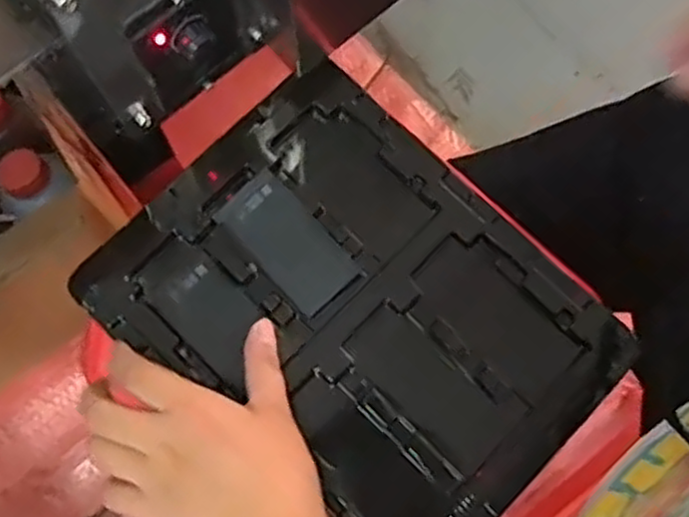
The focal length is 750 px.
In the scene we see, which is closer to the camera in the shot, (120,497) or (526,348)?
(120,497)

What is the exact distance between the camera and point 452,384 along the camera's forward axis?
0.444 m

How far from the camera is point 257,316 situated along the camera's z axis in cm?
44.5

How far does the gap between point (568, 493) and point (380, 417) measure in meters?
0.510

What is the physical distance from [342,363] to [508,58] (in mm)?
846

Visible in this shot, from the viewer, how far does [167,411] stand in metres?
0.380

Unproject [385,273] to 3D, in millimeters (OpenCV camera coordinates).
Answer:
(25, 9, 455)

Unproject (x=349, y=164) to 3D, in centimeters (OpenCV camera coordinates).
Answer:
(0.3, -5.9, 47.1)

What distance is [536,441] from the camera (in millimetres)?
433

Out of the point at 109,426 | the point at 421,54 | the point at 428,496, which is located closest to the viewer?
the point at 109,426

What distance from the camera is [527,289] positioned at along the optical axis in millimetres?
454

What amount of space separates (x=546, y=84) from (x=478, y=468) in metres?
0.853

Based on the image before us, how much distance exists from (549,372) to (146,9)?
298 mm

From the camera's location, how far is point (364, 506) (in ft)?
1.366

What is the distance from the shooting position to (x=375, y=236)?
46.0 cm

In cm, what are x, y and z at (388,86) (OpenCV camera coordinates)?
(6.4, -25.2, 109.4)

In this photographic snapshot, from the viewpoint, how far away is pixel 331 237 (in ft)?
1.489

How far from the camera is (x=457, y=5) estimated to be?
1.152 meters

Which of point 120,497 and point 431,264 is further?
point 431,264

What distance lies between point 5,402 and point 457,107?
2.453ft

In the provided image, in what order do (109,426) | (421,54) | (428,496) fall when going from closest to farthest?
(109,426) → (428,496) → (421,54)

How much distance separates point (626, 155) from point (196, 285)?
1.401 ft

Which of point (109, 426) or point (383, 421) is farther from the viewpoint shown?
point (383, 421)
